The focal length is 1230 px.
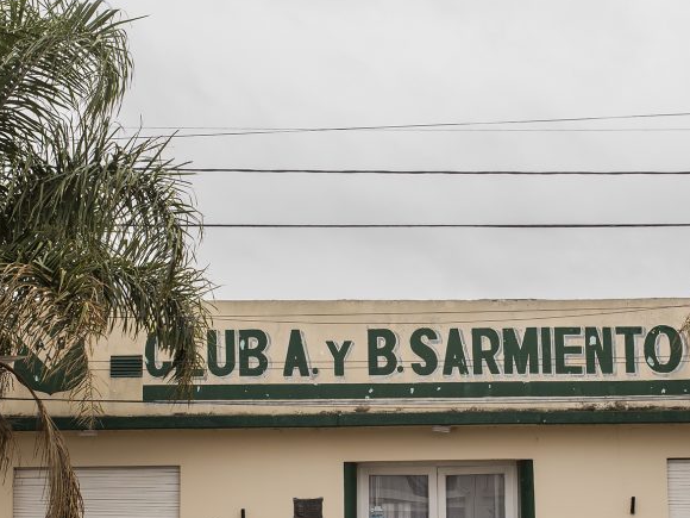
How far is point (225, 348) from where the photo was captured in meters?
16.6

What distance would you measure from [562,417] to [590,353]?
108cm

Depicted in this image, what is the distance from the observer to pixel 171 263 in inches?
474

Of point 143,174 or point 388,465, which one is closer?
point 143,174

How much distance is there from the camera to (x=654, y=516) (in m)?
16.1

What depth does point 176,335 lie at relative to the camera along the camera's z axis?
12.4m

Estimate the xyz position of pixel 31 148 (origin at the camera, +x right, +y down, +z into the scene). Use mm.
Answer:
(-3077, -1081, 12414)

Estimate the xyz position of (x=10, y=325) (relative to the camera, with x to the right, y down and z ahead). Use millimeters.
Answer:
(-2870, 579, 10761)

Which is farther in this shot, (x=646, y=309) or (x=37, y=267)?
(x=646, y=309)

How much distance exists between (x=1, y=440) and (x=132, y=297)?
186 inches

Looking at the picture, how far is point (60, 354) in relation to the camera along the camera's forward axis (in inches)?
407

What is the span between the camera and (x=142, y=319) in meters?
11.9

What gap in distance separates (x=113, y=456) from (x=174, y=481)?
86 cm

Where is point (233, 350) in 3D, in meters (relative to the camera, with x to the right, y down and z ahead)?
(-1.49, 1.24, 16.62)

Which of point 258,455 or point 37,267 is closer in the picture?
point 37,267

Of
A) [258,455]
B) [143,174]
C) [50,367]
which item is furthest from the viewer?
[258,455]

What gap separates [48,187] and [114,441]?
5267mm

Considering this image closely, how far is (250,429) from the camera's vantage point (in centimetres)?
1630

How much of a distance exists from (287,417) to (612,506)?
14.8ft

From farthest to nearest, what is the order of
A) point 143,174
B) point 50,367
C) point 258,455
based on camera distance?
1. point 258,455
2. point 143,174
3. point 50,367

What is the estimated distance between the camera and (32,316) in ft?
34.3

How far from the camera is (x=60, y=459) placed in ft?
41.2

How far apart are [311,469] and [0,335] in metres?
5.61
